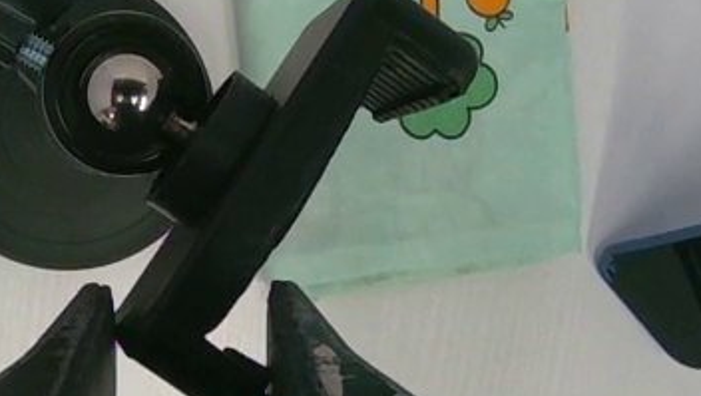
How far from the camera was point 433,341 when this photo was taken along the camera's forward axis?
0.384 metres

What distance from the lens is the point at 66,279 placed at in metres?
0.325

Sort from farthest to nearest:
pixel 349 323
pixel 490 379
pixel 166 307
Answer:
pixel 490 379, pixel 349 323, pixel 166 307

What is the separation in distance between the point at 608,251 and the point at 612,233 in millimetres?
11

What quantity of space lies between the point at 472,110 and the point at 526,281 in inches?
3.24

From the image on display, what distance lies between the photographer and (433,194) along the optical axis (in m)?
0.366

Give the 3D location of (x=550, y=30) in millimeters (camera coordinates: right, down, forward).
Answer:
(81, -70, 381)

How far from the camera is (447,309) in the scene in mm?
385

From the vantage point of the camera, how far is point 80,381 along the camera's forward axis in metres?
0.095

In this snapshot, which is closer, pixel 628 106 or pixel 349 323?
pixel 349 323

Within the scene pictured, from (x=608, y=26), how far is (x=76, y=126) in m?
0.311

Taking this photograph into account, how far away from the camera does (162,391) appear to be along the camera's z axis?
34.5 cm

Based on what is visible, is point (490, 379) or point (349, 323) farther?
point (490, 379)

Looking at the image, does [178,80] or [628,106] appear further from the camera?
[628,106]

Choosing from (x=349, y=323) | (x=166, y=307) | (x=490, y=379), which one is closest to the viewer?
(x=166, y=307)

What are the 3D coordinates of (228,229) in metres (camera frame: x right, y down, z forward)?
(-0.019, 0.005, 0.133)

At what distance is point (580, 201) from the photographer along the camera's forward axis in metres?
0.390

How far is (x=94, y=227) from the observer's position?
31.6 centimetres

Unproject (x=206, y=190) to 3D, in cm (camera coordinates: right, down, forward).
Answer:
(-2.4, -0.1, 13.8)

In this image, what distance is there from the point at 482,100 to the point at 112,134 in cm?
25.3

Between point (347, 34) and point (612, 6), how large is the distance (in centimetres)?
28.4

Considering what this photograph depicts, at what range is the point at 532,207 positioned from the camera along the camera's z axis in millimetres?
381

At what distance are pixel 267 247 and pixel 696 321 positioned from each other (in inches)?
12.00
